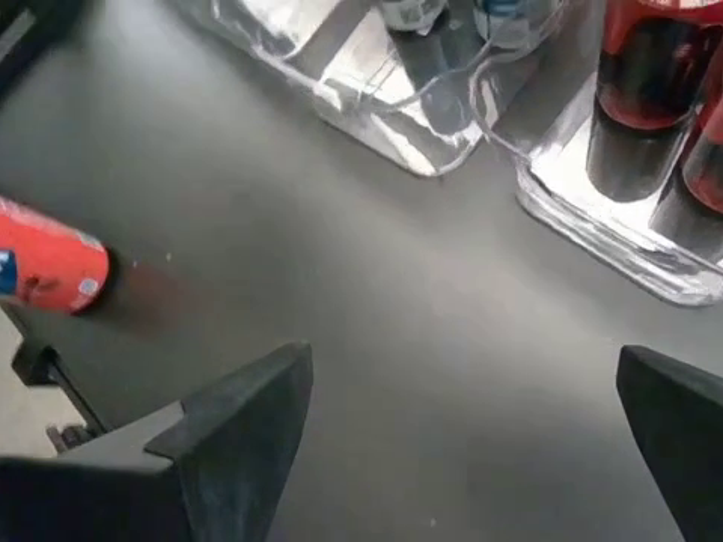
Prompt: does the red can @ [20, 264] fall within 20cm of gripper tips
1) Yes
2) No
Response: 2

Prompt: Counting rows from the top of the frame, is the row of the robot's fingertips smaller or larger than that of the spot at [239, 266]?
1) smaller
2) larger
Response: 2

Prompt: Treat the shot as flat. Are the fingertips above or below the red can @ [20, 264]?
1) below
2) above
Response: 1

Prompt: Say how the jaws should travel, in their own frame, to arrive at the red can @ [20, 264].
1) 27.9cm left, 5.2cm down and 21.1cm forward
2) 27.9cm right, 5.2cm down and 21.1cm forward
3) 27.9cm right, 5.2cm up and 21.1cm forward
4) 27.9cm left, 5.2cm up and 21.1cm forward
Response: 1

